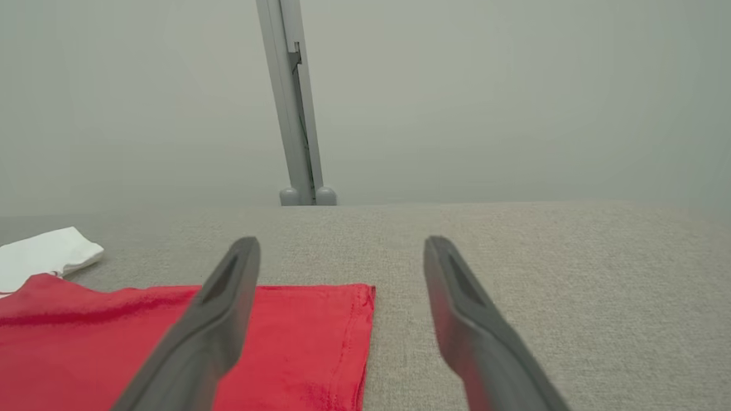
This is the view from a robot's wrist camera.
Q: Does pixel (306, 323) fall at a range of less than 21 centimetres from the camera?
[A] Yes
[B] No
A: [B] No
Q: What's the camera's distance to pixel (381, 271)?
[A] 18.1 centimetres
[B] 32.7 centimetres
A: [B] 32.7 centimetres
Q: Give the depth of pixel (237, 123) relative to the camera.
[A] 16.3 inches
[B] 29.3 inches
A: [B] 29.3 inches
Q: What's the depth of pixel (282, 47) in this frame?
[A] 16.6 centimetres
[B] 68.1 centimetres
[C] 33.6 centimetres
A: [B] 68.1 centimetres
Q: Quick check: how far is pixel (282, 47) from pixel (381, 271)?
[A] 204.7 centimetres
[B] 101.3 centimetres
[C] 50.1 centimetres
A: [C] 50.1 centimetres
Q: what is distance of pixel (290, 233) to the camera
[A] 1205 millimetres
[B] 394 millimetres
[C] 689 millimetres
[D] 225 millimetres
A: [B] 394 millimetres
